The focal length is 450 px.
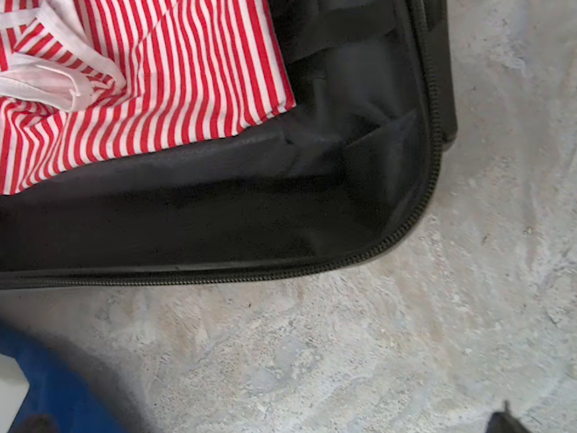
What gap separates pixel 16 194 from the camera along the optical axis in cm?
31.7

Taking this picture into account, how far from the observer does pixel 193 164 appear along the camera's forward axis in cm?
29.2

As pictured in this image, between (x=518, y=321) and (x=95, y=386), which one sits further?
(x=95, y=386)

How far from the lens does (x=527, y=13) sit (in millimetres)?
281

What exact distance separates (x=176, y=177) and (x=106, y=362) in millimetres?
135

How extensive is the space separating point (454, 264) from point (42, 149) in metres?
0.284

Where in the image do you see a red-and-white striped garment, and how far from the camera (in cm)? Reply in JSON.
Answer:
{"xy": [126, 44], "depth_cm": 32.9}

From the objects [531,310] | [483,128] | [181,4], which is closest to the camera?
[531,310]

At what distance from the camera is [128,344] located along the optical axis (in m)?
0.317

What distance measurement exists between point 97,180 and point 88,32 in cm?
11.5

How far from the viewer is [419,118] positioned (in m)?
0.197

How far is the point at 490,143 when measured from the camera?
27.5 cm

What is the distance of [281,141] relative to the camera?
0.898ft

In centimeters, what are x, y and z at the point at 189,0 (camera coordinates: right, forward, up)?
(-7.1, 29.6, 14.0)

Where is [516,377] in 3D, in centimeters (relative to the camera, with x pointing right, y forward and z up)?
(12.0, 25.4, -7.9)

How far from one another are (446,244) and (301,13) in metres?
0.154

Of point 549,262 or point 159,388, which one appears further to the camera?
point 159,388

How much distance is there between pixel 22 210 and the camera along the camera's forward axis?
325 mm
